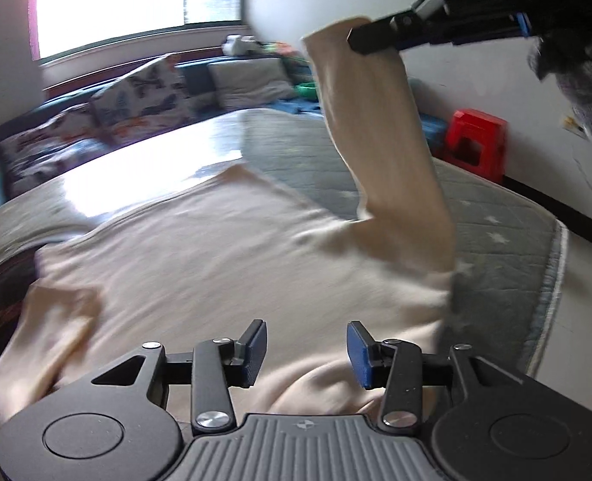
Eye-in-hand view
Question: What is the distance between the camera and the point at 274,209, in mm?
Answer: 334 mm

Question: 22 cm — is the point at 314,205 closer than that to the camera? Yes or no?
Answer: no

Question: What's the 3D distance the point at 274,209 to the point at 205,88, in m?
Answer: 2.136 m

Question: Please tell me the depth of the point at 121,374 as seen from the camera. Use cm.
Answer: 7.7 cm

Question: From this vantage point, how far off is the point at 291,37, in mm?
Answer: 2507 mm

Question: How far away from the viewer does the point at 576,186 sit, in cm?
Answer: 136.9 cm

